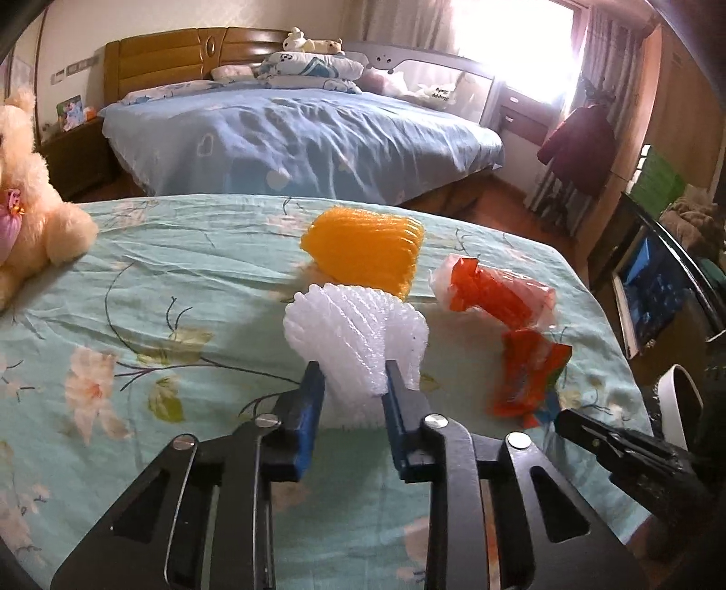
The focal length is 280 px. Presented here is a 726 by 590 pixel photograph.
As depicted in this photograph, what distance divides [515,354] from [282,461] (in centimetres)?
14.2

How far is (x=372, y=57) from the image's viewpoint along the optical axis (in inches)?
62.05

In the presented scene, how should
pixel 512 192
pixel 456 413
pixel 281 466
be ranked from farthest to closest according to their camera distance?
1. pixel 512 192
2. pixel 456 413
3. pixel 281 466

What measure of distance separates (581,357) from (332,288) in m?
0.241

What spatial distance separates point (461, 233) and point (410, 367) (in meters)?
0.225

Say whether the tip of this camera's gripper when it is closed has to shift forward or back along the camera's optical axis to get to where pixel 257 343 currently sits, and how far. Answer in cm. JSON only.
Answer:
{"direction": "forward", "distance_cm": 2.9}

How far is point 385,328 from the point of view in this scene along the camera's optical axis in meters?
0.124

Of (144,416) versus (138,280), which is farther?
(138,280)

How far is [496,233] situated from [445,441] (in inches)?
12.83

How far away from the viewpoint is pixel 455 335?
0.626 ft

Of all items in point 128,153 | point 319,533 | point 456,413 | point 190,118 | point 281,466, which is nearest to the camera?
point 281,466

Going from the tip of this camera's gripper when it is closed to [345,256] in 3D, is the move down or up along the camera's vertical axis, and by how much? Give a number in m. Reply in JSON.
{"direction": "up", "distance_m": 0.061}

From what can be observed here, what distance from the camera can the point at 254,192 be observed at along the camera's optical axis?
336 millimetres

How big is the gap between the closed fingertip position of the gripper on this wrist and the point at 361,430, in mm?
34

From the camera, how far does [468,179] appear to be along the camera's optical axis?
1.161 metres

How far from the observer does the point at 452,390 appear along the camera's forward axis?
0.158 m

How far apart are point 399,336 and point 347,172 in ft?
1.346

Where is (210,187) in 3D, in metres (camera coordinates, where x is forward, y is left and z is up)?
(0.321, 0.186, 0.149)

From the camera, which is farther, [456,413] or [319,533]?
[456,413]

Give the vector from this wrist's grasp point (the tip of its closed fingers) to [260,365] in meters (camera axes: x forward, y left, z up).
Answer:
(0.019, 0.050, -0.003)

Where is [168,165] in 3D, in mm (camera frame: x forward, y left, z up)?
(345, 292, 213)

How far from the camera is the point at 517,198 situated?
2.050 m

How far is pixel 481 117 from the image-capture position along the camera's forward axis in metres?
1.393

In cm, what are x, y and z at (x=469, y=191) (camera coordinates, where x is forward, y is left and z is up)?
(130.5, -63.0, 56.4)

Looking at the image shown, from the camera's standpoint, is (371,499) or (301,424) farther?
(371,499)

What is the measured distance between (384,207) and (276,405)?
10.44 inches

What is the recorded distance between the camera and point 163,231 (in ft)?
0.721
